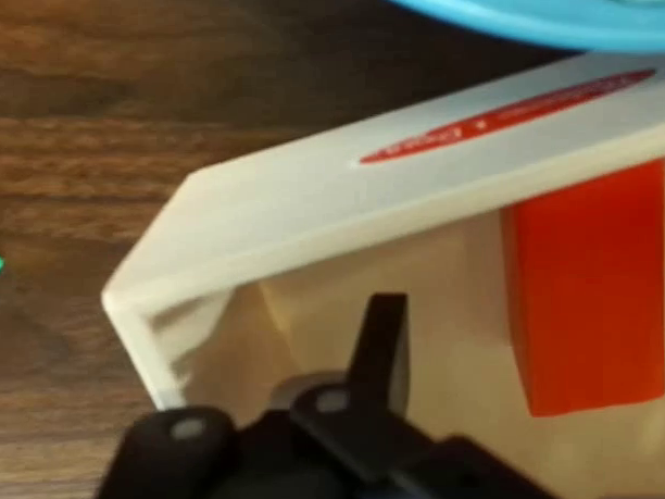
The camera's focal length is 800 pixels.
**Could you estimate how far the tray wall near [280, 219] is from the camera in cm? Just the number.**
12.4

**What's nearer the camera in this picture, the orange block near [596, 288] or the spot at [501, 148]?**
spot at [501, 148]

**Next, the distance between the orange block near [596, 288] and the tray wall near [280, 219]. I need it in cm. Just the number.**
6.5

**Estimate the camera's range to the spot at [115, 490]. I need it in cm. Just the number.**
10.1

